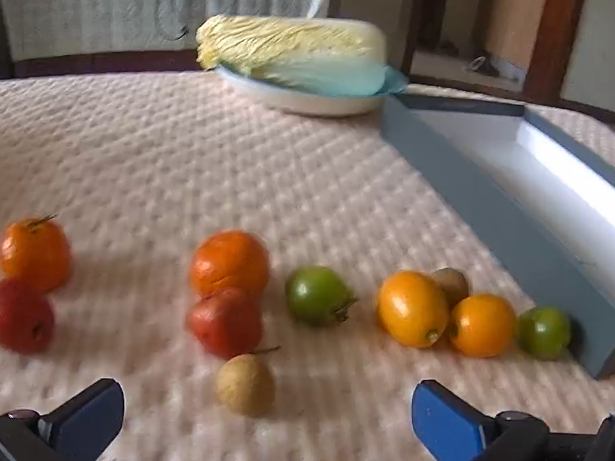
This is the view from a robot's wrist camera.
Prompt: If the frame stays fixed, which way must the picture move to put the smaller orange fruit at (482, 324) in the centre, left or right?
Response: Left.

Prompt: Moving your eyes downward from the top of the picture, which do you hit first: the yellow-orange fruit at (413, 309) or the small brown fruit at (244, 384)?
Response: The yellow-orange fruit.

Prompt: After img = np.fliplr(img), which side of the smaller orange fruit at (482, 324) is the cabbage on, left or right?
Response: Right.

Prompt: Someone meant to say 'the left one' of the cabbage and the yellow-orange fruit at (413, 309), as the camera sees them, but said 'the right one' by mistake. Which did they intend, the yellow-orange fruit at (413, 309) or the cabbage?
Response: The cabbage.

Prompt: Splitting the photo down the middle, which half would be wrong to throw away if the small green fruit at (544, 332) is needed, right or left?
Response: Right.

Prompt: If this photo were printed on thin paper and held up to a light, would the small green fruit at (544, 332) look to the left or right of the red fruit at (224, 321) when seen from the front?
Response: Right.

